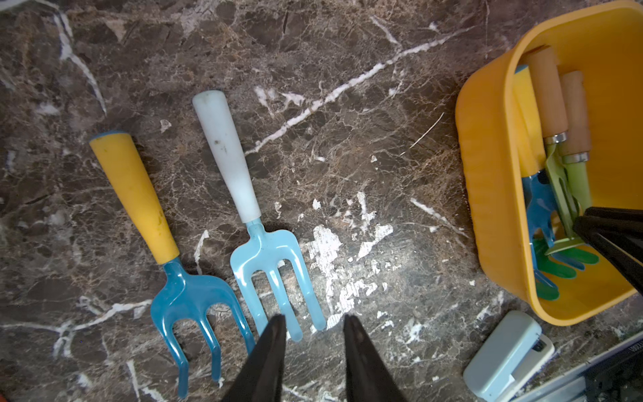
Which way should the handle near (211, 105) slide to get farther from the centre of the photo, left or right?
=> left
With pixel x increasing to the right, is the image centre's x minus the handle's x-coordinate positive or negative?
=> positive
